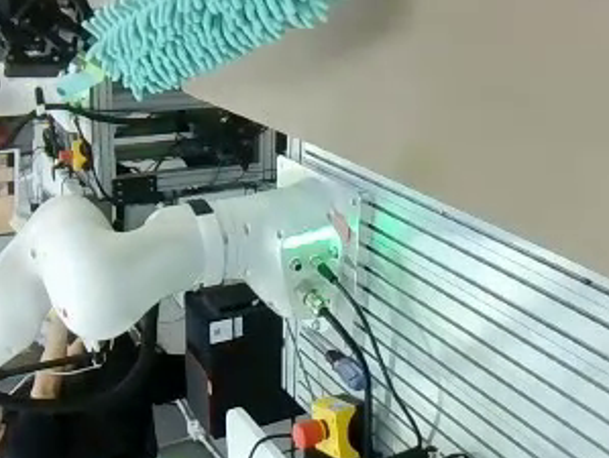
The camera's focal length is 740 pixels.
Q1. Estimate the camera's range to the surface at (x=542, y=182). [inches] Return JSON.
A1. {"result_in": 18.9}

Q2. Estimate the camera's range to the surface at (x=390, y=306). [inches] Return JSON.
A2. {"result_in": 36.1}

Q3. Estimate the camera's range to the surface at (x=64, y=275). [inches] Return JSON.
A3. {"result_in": 33.2}

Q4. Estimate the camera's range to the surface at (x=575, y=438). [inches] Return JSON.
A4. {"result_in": 26.1}

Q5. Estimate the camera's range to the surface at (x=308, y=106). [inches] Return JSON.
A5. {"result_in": 29.7}

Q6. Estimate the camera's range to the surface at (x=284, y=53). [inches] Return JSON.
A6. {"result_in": 31.0}

